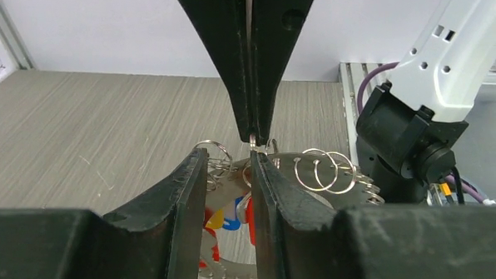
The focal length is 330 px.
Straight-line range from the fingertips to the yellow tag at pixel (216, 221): 6 cm.
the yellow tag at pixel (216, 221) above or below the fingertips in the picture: Below.
